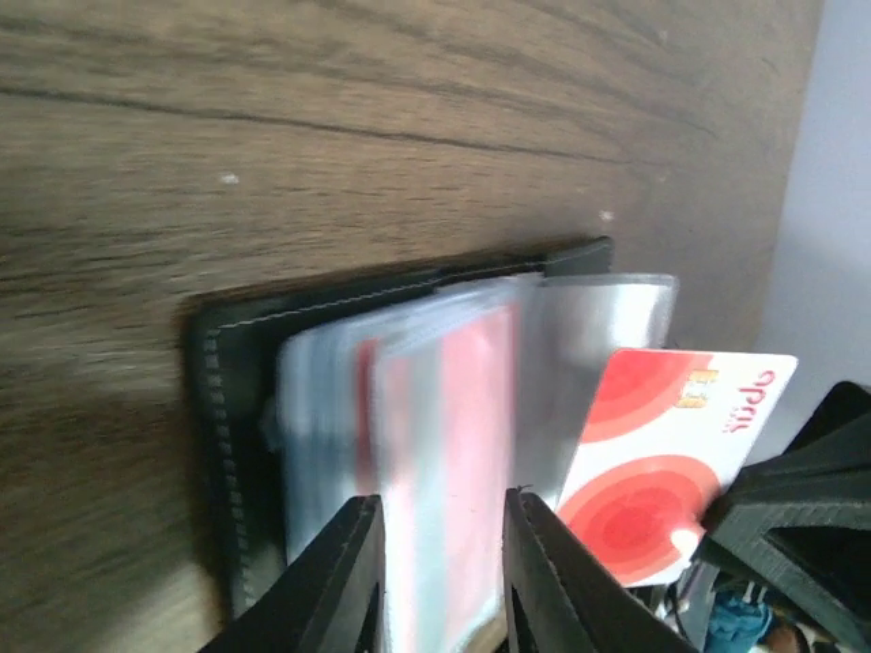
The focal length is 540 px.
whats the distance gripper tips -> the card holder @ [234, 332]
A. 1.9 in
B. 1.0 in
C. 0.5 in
A. 1.9 in
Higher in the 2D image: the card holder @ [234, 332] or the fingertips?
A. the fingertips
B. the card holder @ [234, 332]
B. the card holder @ [234, 332]
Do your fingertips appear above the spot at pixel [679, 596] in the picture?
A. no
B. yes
B. yes
